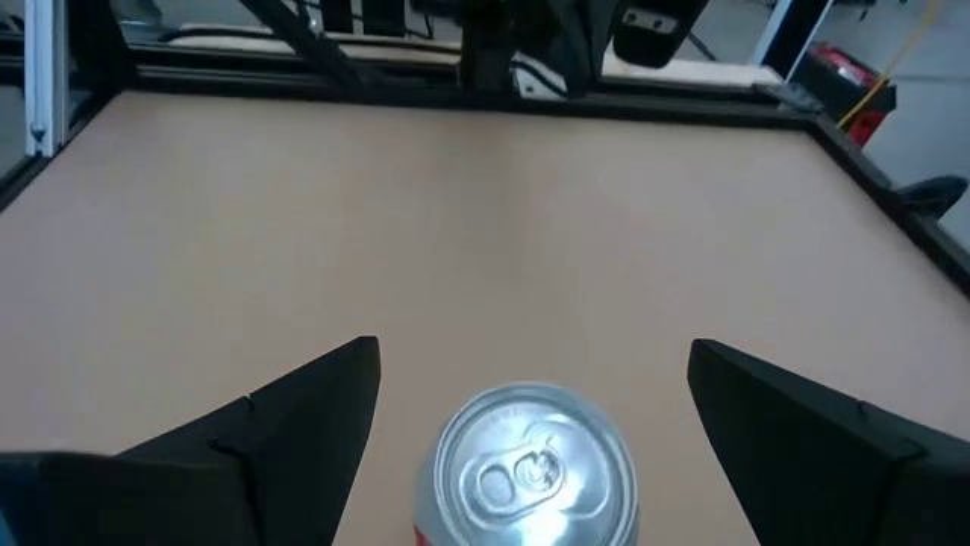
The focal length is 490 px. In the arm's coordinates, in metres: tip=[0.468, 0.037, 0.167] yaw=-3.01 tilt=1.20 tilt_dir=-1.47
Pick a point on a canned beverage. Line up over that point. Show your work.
Canned beverage: pixel (526, 478)
Where the gripper would land: (521, 436)
Error right in the image ≈ 0.002 m
Error up in the image ≈ -0.011 m
Image right, in the arm's axes = (cos(yaw), sin(yaw)) = (cos(-3.01), sin(-3.01)) = (-0.991, -0.131)
Image up, in the arm's axes = (-sin(yaw), cos(yaw)) = (0.131, -0.991)
Move = error right · image right + error up · image up = 0.002 · (-0.991, -0.131) + (-0.011) · (0.131, -0.991) = (-0.003, 0.011) m
Target = tip + move = (0.468, 0.037) + (-0.003, 0.011) = (0.465, 0.048) m
Length of the move = √((-0.003)² + 0.011²) = 0.011 m
Lined up already (within 0.02 m)? 0.011 < 0.02, so yes
